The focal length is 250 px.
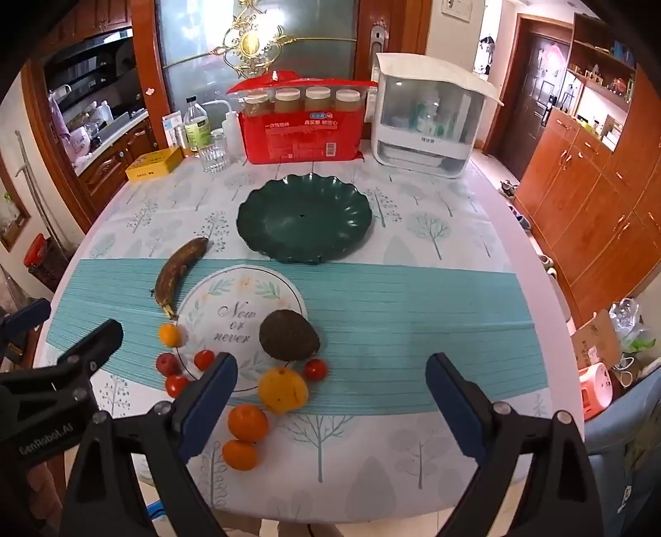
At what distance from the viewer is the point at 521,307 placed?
35.4 centimetres

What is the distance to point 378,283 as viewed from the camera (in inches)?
14.76

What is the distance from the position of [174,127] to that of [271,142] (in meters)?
0.41

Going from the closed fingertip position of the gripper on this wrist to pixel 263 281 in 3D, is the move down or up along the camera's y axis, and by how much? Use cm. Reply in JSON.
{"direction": "up", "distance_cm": 4.0}

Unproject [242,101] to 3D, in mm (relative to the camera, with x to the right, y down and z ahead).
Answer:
(-195, -399, 419)

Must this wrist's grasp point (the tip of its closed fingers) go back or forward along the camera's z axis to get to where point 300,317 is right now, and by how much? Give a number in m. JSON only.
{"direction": "forward", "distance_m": 0.162}

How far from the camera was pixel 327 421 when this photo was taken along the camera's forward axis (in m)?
0.26

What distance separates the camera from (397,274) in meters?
0.39

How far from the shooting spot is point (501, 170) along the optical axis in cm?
222.5

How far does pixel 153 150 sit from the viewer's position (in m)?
1.38

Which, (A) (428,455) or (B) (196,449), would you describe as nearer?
(B) (196,449)

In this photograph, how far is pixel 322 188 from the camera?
487mm

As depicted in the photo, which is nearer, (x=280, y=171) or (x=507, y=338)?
(x=507, y=338)

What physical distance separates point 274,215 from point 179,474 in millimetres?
442

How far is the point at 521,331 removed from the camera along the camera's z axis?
1.078 feet

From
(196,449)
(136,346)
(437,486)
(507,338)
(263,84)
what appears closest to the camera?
(196,449)

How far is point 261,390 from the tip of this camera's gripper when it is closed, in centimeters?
15.5

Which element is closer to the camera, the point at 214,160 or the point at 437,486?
the point at 437,486

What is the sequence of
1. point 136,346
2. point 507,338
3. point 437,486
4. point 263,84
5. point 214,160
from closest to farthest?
point 437,486 → point 136,346 → point 507,338 → point 263,84 → point 214,160

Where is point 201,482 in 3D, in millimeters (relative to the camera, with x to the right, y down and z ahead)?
(-156, 238, 202)

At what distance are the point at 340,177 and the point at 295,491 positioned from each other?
579 mm

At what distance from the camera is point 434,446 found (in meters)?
0.24

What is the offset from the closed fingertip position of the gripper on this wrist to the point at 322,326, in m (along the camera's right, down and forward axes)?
(-0.014, 0.020, 0.204)

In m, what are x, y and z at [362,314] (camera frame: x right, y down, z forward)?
(0.042, 0.042, 0.345)

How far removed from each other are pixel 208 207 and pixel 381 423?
0.50 m

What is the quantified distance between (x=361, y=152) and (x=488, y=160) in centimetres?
277.5

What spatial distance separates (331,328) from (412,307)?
0.403ft
